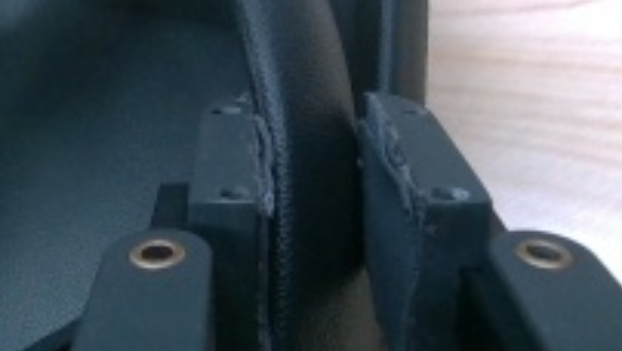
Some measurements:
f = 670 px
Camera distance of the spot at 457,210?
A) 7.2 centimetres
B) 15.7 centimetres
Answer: A)
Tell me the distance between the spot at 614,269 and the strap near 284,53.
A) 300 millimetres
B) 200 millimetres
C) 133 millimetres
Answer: C)
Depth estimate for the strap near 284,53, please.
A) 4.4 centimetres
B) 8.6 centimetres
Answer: B)
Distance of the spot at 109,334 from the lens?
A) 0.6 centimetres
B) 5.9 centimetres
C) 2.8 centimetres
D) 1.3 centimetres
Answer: B)
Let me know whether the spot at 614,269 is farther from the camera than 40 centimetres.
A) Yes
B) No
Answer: B)
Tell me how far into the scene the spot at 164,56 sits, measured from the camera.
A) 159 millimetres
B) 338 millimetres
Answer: A)
